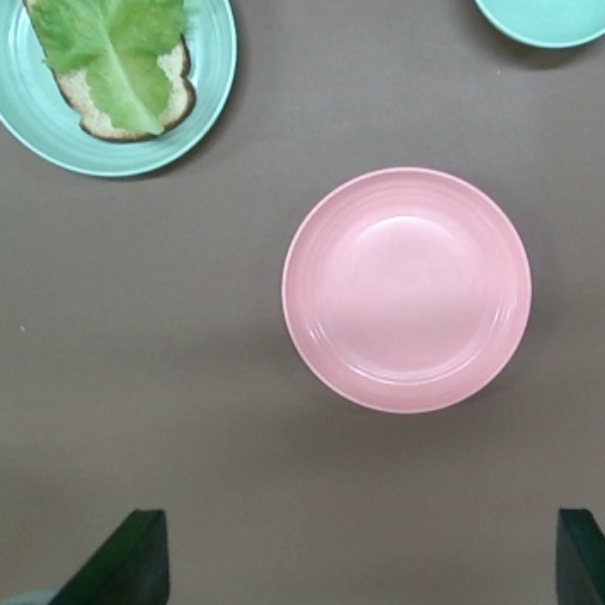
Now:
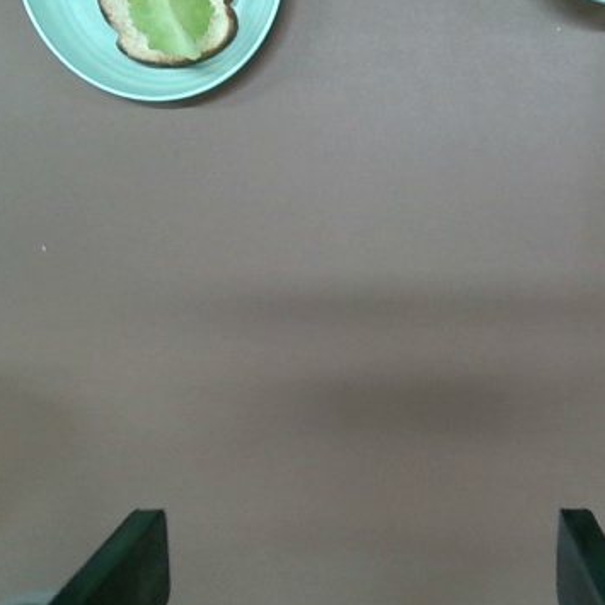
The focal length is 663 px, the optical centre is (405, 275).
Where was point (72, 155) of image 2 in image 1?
[44, 235]
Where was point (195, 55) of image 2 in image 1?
[157, 129]
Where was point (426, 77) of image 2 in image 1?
[380, 128]
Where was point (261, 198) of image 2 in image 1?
[234, 258]
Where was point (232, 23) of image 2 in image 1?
[190, 94]
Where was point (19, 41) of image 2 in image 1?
out of view
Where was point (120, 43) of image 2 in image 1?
[83, 124]
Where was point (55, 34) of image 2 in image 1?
[18, 121]
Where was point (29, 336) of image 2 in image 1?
[15, 417]
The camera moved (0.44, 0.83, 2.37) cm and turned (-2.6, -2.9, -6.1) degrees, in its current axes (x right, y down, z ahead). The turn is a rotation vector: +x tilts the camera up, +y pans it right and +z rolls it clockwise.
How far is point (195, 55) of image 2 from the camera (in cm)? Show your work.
In image 1: (157, 129)
Lens distortion: small
Without the rotation = (157, 129) rotated by (2.6, 2.9, 6.1) degrees = (210, 76)
Disparity in y = 76 - 55 = 21 px
Pixels from centre = 76 - 275 = -199 px
Depth = (focal length * move down - pixels from centre * move ahead) / disparity = (663 * 0.83 - (-199) * 2.37) / 21 = (550.29 - (-471.63)) / 21 = 1021.92 / 21 = 48.7 cm
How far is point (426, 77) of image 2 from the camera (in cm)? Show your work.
In image 1: (380, 128)
Lens distortion: small
Without the rotation = (380, 128) rotated by (2.6, 2.9, 6.1) degrees = (431, 96)
Disparity in y = 96 - 77 = 19 px
Pixels from centre = 96 - 275 = -179 px
Depth = (focal length * move down - pixels from centre * move ahead) / disparity = (663 * 0.83 - (-179) * 2.37) / 19 = (550.29 - (-424.23)) / 19 = 974.52 / 19 = 51.3 cm
